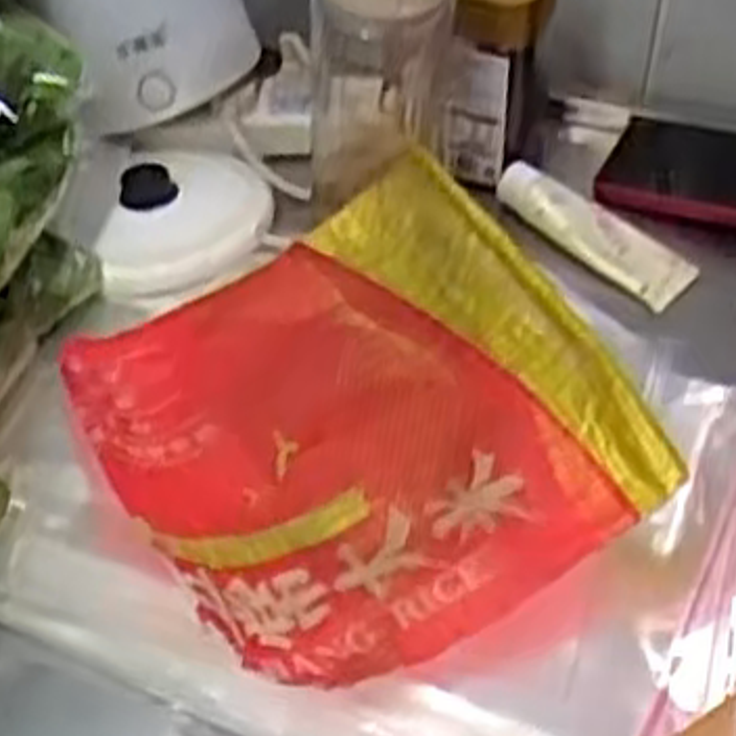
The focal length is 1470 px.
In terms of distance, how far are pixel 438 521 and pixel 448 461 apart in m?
0.037

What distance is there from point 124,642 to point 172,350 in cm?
18.9

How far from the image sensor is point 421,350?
2.721 feet

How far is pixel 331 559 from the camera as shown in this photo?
0.726 metres

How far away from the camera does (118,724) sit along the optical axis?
27.49 inches

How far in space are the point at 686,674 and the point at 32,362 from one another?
0.413 meters

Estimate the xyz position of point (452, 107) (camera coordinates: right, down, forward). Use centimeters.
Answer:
(5.6, -17.2, 98.1)

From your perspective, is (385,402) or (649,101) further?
(649,101)

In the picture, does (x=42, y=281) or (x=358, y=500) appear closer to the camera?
(x=358, y=500)

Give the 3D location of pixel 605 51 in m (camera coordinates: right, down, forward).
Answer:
(0.167, -0.223, 1.048)

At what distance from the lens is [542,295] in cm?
79.0

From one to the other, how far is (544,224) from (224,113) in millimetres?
232

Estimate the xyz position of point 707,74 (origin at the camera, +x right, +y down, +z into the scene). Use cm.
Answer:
(24.5, -21.1, 107.1)

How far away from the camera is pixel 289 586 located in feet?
2.346

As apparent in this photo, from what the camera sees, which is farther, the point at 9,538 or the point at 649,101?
the point at 649,101

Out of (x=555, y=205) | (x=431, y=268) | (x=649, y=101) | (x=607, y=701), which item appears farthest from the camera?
(x=649, y=101)

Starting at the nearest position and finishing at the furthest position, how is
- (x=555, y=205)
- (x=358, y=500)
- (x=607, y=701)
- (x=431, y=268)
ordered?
(x=607, y=701) < (x=358, y=500) < (x=431, y=268) < (x=555, y=205)

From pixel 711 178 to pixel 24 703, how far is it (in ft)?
1.902

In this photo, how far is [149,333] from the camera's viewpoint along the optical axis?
2.802 ft

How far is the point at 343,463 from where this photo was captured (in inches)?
30.95

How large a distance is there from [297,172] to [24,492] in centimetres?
34.1

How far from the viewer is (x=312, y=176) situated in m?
1.005

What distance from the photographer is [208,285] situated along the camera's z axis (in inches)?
36.34
